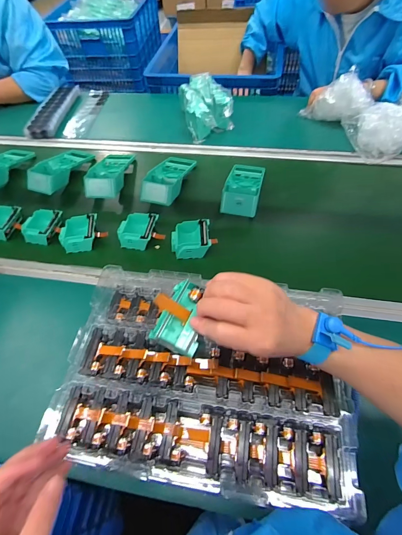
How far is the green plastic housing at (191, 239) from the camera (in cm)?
60.6
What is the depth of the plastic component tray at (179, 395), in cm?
40.7
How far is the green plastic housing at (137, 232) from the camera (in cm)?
62.6
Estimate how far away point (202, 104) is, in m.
0.827
